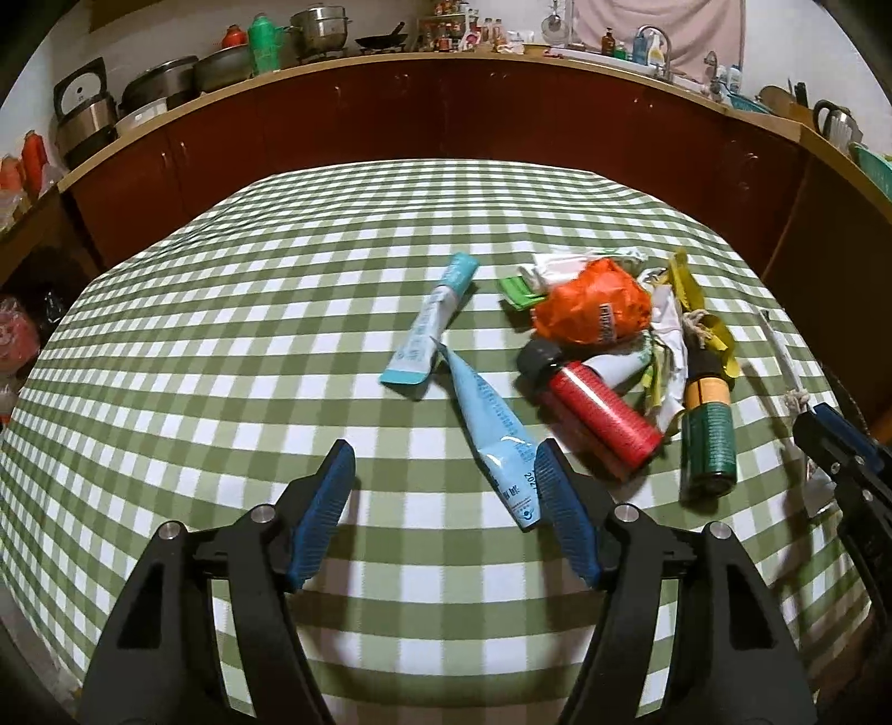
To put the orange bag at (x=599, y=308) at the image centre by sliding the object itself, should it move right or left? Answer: left
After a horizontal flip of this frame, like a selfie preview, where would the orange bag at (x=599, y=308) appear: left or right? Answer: left
